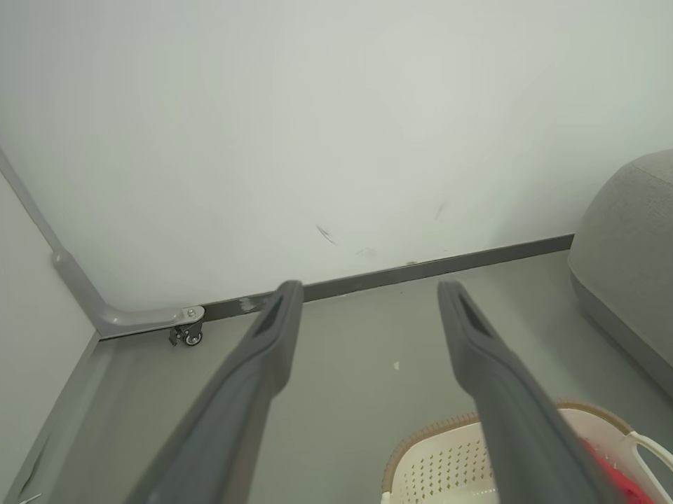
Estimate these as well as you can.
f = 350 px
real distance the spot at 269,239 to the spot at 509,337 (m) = 0.53
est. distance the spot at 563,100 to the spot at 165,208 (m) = 0.80
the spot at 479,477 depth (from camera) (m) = 0.44
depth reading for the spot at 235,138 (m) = 0.62
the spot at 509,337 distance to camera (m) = 0.65
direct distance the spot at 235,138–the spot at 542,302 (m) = 0.71
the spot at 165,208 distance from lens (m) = 0.67
